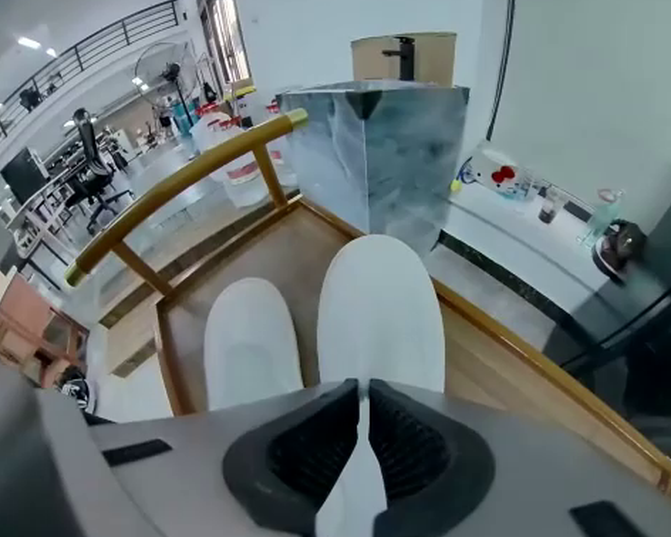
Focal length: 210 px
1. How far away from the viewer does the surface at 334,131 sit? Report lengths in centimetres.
55.5 cm
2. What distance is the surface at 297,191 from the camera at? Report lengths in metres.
1.464 m
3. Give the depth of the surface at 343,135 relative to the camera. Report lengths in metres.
0.536 m
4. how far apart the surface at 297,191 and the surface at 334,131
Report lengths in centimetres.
95.8 cm
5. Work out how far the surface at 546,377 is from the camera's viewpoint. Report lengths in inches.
4.9 in
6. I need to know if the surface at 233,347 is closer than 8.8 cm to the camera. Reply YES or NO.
NO
